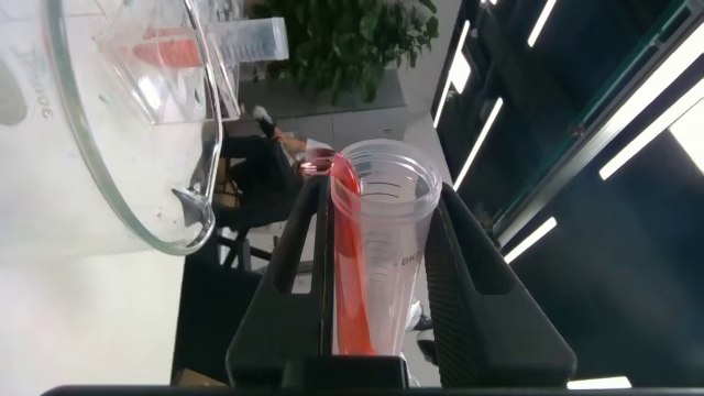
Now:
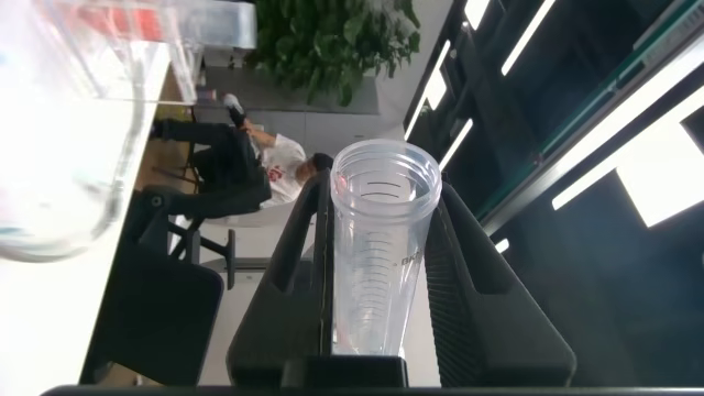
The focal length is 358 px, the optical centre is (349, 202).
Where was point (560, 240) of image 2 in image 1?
[613, 211]
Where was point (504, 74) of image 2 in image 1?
[531, 45]
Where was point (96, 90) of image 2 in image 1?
[153, 119]
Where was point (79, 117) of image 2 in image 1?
[143, 144]
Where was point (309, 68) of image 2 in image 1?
[330, 70]
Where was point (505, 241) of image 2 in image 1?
[552, 219]
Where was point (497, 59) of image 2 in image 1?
[522, 32]
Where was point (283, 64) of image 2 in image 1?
[304, 69]
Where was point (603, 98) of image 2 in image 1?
[646, 54]
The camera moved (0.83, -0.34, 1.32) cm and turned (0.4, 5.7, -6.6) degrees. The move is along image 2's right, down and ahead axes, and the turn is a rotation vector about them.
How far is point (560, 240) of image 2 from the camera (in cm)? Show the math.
Match in image 1: (613, 211)
Lens distortion: small
Corrected for the turn = (613, 211) rotated by (-0.4, -5.7, 6.6) degrees = (559, 239)
Shift in x = 559 - 560 = -1 px, too small to triangulate
Depth by eye: about 373.1 cm
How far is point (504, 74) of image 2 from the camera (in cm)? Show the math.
Match in image 1: (531, 45)
Lens distortion: small
Corrected for the turn = (531, 45) rotated by (-0.4, -5.7, 6.6) degrees = (503, 74)
Shift in x = 503 - 504 = -1 px, too small to triangulate
Depth by eye: about 417.3 cm
